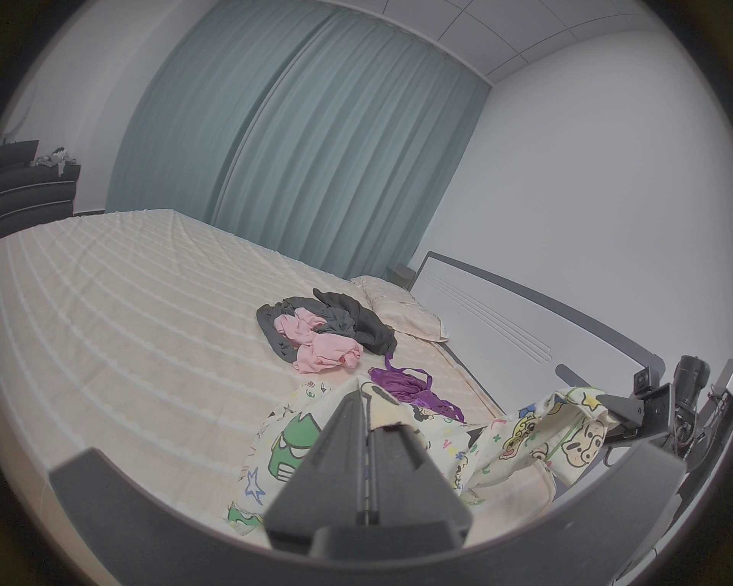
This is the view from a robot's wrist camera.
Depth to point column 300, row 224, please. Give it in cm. Depth: 152.2 centimeters.
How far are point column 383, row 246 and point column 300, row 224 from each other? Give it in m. They're about 0.759 meters apart.
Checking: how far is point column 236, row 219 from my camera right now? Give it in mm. It's roughly 1402 millimeters from the lens.
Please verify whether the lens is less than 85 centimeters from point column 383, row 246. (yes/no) No
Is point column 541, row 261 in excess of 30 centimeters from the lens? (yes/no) Yes
